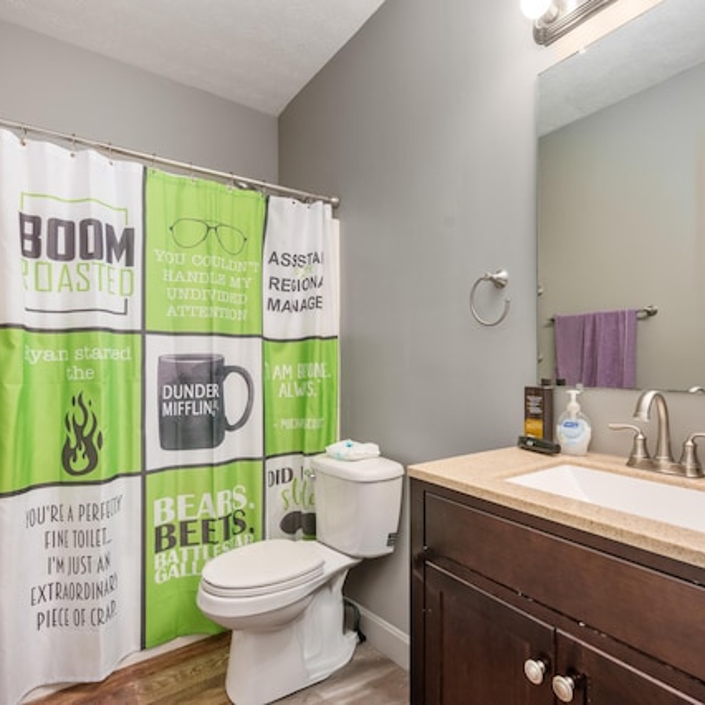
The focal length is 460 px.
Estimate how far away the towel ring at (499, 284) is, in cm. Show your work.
Edge pixels: (490, 272), (490, 327)
True size ≈ 18.3 cm
Size in the image = 327 - 272 = 55 px
Depth = focal length · true size / size in the image = 460 · 18.3 / 55 = 153.1 cm
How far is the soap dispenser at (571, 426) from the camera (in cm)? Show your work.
Edge pixels: (574, 388), (574, 456)
True size ≈ 18.6 cm
Size in the image = 456 - 388 = 68 px
Depth = focal length · true size / size in the image = 460 · 18.6 / 68 = 125.8 cm
